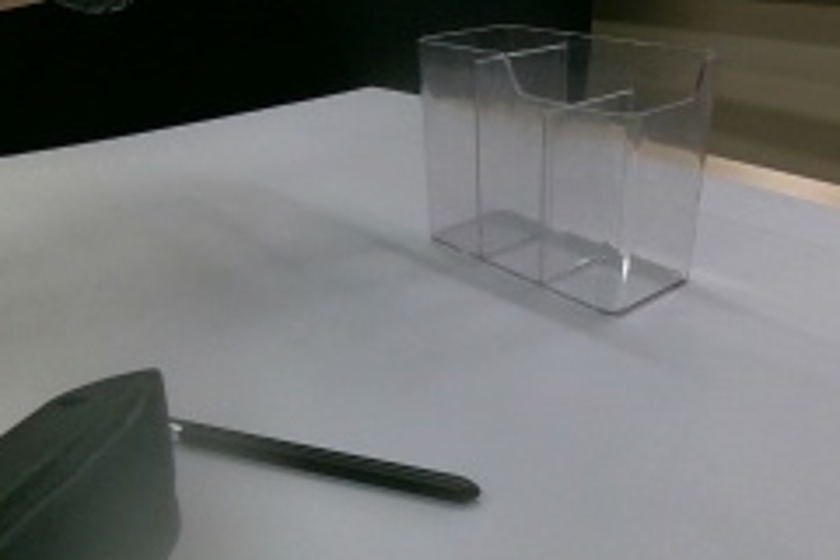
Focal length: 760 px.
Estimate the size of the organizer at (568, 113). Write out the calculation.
Actual size ≈ 13.1 cm
Edges: (428, 151), (699, 185)
Apparent size = √((699 - 428)² + (185 - 151)²) = 273 px
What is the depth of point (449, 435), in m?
0.258
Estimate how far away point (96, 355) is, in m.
0.310
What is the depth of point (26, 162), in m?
0.546
